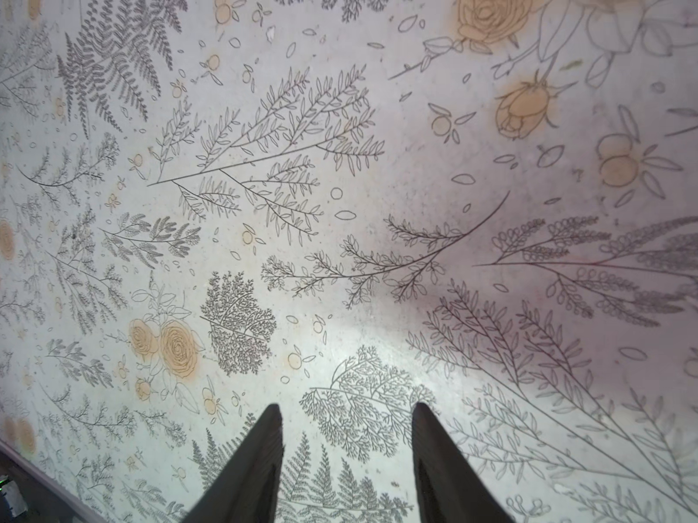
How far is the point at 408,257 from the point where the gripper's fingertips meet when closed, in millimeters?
71

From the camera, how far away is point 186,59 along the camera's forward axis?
0.177 meters

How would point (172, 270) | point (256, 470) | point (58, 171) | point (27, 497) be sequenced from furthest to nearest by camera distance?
point (27, 497) → point (58, 171) → point (172, 270) → point (256, 470)

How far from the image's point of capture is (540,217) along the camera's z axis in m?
0.114

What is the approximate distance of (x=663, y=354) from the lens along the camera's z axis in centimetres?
10.4

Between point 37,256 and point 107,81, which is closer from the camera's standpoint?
point 107,81

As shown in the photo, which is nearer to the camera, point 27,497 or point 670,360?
point 670,360

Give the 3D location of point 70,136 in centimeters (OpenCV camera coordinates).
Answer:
(-22.7, -9.5, 23.5)

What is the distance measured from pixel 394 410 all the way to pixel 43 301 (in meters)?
0.346

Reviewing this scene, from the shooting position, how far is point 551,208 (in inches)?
4.41

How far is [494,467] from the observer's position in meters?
0.131

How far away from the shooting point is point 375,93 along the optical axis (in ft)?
0.438

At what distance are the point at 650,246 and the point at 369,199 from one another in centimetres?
10.5

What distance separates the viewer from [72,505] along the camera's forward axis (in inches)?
11.86

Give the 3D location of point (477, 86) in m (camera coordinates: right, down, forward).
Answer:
(0.052, -0.066, 0.117)

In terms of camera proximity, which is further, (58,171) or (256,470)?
(58,171)

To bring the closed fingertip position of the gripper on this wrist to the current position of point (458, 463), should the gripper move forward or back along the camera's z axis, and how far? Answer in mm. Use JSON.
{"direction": "back", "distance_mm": 26}

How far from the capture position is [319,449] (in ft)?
0.553

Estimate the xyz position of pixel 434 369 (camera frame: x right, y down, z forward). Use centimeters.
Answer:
(3.9, 4.7, 13.7)

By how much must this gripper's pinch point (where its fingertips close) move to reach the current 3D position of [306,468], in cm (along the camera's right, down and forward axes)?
(-2.3, 6.5, 7.8)

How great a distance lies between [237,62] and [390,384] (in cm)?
18.2

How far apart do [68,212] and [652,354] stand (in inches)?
15.05

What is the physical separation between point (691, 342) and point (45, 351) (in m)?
0.463

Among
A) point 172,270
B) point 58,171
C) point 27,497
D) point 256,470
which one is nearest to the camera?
point 256,470

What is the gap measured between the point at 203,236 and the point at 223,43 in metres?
0.106

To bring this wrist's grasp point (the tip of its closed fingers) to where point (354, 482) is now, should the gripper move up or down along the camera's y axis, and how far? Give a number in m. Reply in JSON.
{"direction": "down", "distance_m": 0.063}

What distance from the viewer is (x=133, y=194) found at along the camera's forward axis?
210 mm
